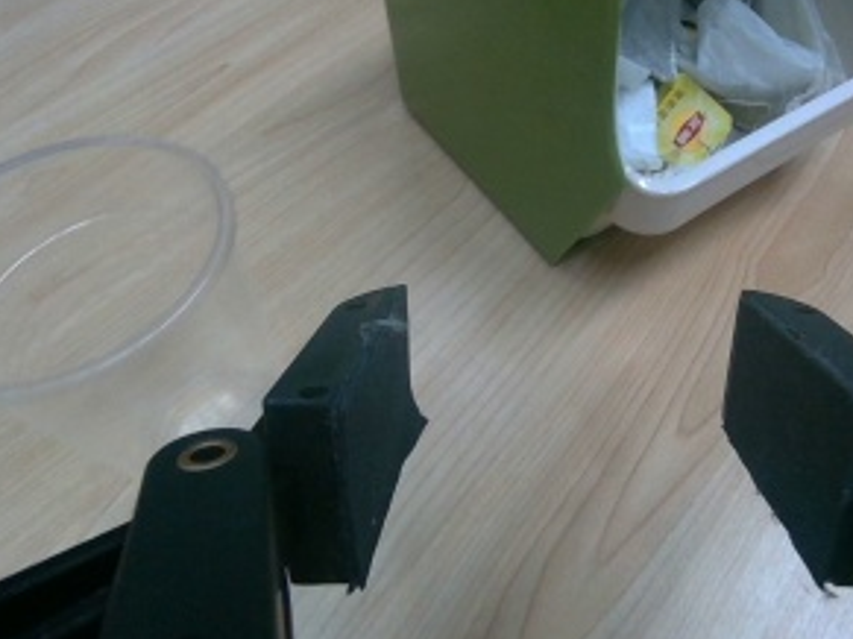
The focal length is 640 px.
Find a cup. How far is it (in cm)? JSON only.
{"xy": [80, 320], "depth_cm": 17.0}
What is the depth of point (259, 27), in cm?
34.1
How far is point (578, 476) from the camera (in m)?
0.199
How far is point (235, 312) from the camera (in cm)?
14.5
